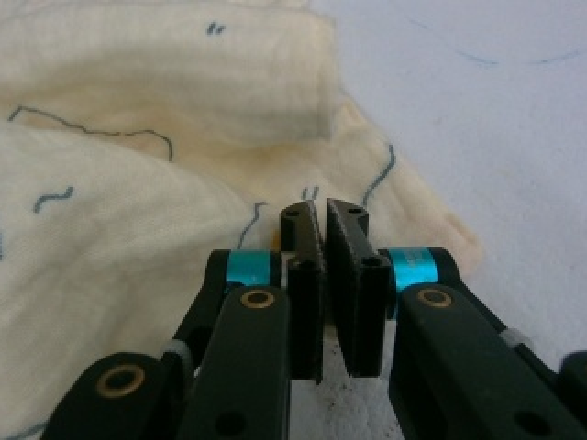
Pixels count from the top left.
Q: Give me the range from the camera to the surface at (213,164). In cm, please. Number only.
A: 11.3
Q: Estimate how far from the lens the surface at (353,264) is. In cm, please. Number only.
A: 7.5
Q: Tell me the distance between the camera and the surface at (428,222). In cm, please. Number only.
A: 9.9
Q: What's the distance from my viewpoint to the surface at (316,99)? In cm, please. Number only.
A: 10.1
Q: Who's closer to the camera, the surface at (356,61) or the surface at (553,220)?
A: surface at (553,220)
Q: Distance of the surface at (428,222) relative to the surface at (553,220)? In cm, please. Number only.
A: 4.0
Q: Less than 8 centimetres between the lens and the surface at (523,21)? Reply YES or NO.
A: NO
